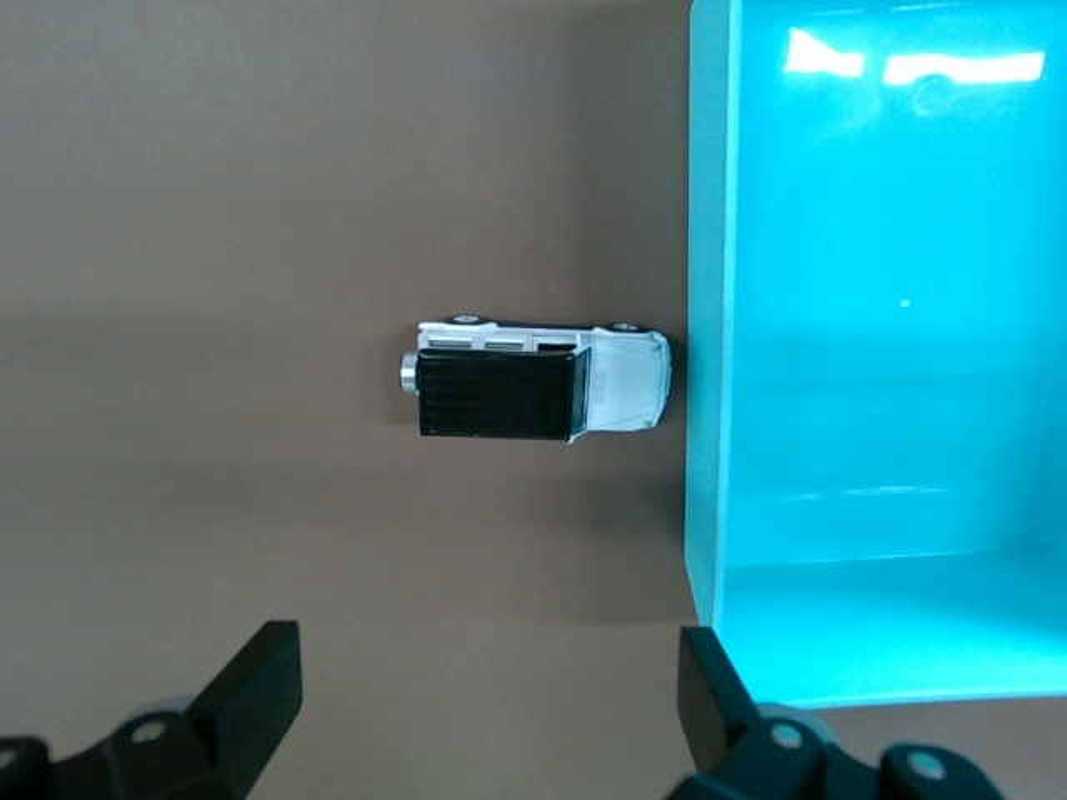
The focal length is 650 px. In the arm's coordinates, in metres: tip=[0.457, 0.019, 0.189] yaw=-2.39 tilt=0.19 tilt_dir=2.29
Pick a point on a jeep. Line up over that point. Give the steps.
Jeep: at (537, 380)
Where the gripper would land: (513, 434)
Offset right in the picture ≈ 0.012 m
Offset up in the picture ≈ 0.026 m
Picture right, in the arm's axes = (cos(yaw), sin(yaw)) = (cos(-2.39), sin(-2.39)) = (-0.731, -0.683)
Picture up, in the arm's axes = (-sin(yaw), cos(yaw)) = (0.683, -0.731)
Move = offset right × picture right + offset up × picture up = 0.012 × (-0.731, -0.683) + 0.026 × (0.683, -0.731) = (0.009, -0.027) m
Goal = tip + move = (0.457, 0.019) + (0.009, -0.027) = (0.466, -0.008) m
Distance to move = √(0.009² + (-0.027)²) = 0.028 m
Lined up to begin with (within 0.02 m)? 0.028 ≥ 0.02, so no
